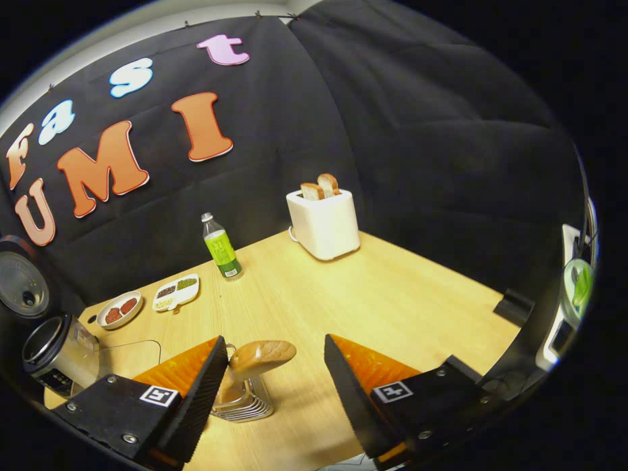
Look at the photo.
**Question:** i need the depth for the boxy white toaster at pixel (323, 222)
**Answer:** Maybe 46.2 cm.

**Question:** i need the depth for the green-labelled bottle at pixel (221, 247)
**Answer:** Maybe 49.5 cm.

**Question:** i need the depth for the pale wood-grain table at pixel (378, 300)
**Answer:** Maybe 35.1 cm.

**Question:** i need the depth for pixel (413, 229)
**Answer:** Maybe 80.4 cm.

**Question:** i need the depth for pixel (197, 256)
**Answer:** Maybe 72.3 cm.

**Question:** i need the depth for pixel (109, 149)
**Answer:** Maybe 43.9 cm.

